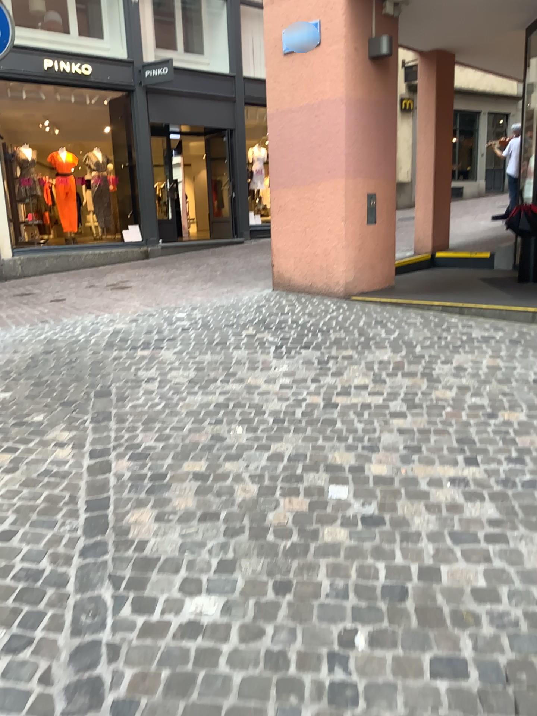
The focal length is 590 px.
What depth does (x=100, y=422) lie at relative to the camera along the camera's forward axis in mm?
3389

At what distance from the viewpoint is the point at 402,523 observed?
235 cm

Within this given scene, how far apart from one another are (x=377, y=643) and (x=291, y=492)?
0.88m

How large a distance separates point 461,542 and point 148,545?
1201 millimetres

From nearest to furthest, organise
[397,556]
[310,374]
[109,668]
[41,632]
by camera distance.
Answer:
[109,668], [41,632], [397,556], [310,374]

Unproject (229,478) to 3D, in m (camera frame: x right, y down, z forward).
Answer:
(-0.18, 0.60, 2.75)

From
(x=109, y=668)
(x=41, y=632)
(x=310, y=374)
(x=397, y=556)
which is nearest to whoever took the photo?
(x=109, y=668)

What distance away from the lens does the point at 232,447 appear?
3.03m

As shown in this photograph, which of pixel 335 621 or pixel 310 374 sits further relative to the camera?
pixel 310 374

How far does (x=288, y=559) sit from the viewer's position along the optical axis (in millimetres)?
2189

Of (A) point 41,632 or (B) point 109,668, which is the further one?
(A) point 41,632

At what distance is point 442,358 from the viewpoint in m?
4.08

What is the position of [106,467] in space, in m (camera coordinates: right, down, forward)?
(-0.79, 0.57, 2.90)

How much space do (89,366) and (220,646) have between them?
9.34 feet

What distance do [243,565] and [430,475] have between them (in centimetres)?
98

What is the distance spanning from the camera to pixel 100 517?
2.51 m

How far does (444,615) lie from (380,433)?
49.9 inches

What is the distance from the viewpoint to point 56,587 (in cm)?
212

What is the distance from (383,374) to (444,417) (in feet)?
2.27

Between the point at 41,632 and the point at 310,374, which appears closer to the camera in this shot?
the point at 41,632

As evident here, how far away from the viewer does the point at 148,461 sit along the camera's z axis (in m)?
2.94

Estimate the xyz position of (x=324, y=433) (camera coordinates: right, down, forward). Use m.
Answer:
(0.30, 0.44, 3.12)

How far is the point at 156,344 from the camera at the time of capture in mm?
4723
